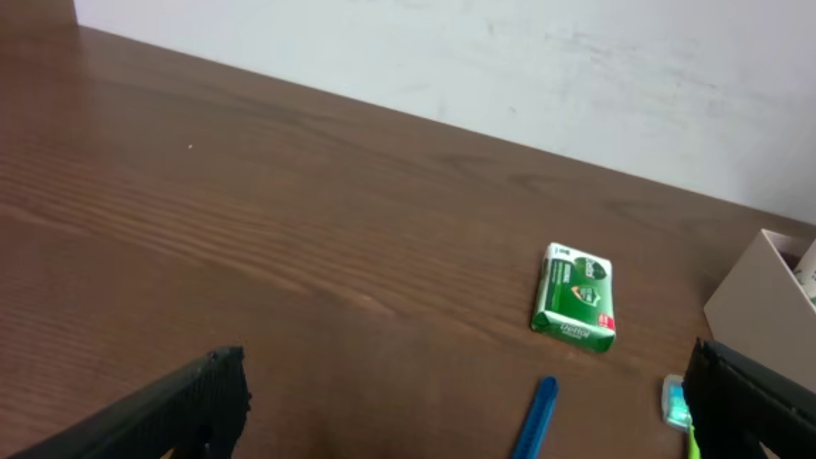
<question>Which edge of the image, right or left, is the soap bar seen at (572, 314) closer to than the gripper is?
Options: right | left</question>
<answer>right</answer>
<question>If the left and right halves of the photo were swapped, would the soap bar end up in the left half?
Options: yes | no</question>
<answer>yes</answer>
